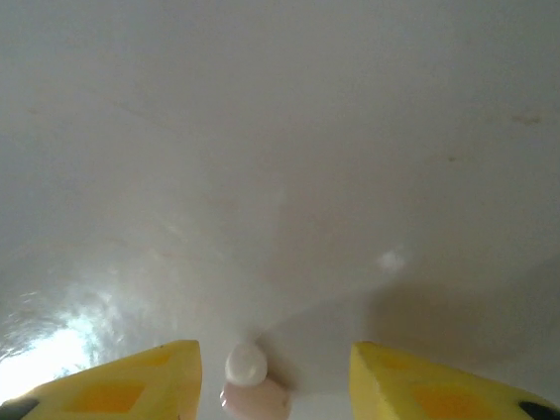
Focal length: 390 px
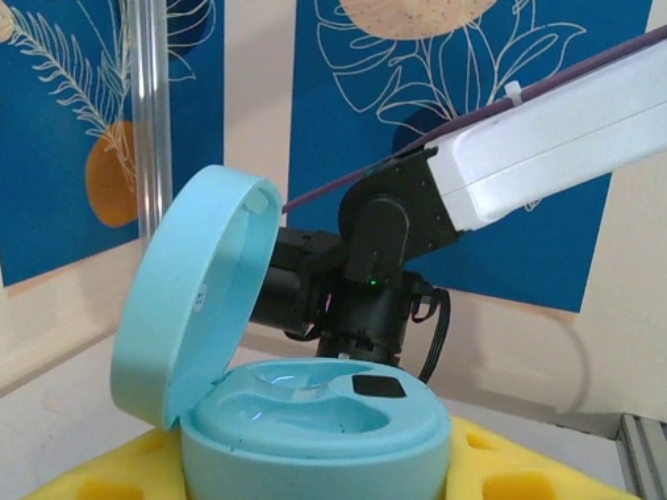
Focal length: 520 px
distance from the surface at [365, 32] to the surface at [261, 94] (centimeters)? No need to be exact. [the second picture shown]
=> 17 centimeters
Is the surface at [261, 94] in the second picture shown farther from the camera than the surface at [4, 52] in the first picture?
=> Yes
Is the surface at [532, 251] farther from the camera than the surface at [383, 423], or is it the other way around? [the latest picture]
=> The surface at [532, 251]
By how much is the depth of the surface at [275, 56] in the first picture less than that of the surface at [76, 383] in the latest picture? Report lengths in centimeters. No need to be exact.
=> 58 centimeters
